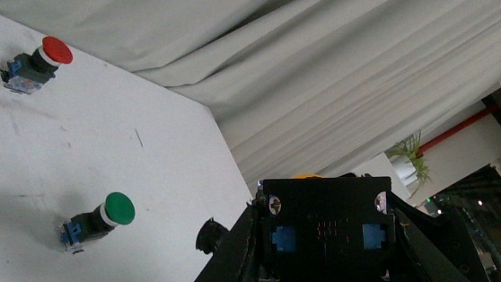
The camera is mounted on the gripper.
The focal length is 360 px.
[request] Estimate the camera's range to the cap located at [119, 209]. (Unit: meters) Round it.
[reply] Close to 0.38 meters.
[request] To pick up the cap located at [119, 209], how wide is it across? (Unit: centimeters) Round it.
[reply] Approximately 3 centimeters.
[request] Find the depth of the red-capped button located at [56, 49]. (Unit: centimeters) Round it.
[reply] Approximately 43 centimeters.
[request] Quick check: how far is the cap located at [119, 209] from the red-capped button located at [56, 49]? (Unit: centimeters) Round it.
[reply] Around 21 centimeters, point to point.
